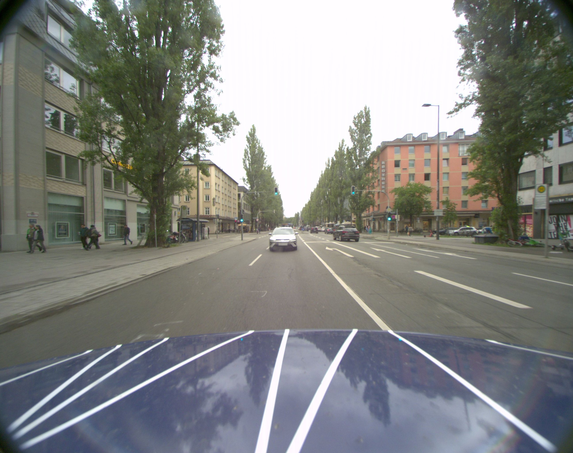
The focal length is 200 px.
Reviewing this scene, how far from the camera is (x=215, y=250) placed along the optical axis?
46.9 ft

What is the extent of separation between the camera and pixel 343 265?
8014 millimetres

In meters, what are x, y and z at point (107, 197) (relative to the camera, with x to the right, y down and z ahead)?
(-17.10, -2.94, 19.12)

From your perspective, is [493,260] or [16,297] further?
[493,260]

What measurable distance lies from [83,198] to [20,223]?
14.8 ft

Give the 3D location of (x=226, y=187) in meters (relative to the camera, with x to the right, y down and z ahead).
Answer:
(-16.49, -11.05, 54.61)

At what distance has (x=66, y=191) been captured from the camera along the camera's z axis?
15538mm

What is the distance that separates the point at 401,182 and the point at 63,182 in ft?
161

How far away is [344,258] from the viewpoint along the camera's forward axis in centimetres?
989

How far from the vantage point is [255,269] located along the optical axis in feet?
26.2

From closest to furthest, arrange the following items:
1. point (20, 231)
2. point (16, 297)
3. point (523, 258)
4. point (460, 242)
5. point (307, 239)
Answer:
1. point (16, 297)
2. point (523, 258)
3. point (20, 231)
4. point (460, 242)
5. point (307, 239)

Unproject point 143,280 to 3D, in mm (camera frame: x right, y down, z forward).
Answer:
(-4652, 1666, 6481)

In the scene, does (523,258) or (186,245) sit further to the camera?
(186,245)

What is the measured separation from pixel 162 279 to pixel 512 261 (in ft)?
48.7

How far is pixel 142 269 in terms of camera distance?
27.2 ft

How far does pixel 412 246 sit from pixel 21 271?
2248cm

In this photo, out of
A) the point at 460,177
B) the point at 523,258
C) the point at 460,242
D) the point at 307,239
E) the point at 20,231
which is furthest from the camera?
the point at 460,177

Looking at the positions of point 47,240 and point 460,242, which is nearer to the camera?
point 47,240

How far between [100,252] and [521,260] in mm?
23262

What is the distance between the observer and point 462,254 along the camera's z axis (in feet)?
38.3

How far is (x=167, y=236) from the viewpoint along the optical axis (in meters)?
15.6

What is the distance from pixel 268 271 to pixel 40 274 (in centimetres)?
840

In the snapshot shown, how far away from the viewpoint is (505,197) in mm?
14645
